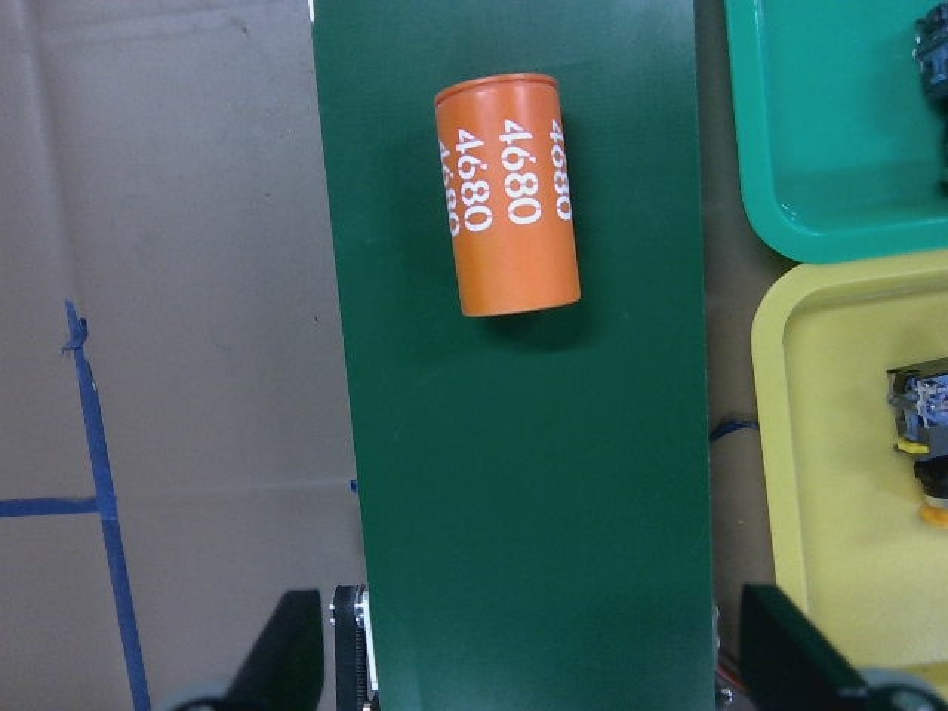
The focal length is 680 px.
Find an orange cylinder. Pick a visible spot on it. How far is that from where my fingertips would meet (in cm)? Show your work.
Where the fingertips would meet: pixel (529, 608), depth: about 16.0 cm
Orange cylinder: pixel (505, 177), depth: about 23.2 cm
Forward = object depth - fingertip depth = 23.2 - 16.0 = 7.2 cm
Right of the fingertips: about -0.3 cm
Down from the fingertips: about -11.9 cm
Straight-line distance = sqrt(forward^2 + right^2 + down^2) = sqrt(7.2^2 + (-0.3)^2 + (-11.9)^2) = 13.9 cm
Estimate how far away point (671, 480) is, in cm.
28.6
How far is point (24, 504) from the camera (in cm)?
38.1
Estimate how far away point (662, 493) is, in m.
0.29
